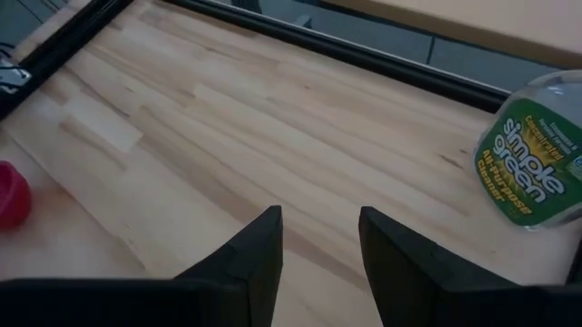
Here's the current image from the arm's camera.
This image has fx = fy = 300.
Range to the green label located at column 533, row 163 in centimetres? Say it as you would aloud.
Answer:
twenty-four centimetres
At what distance from the camera does the spot at pixel column 65, row 203 appear in centimetres? Say it as you would aloud.
Answer:
forty-four centimetres
Give me the range from the camera to the spot at pixel column 61, row 244. In centimetres, please. Say it as you would aloud.
Answer:
forty centimetres
Give me the depth of the spot at pixel column 159, row 84. In centimetres, please. Say it as you would aloud.
Answer:
fifty-one centimetres
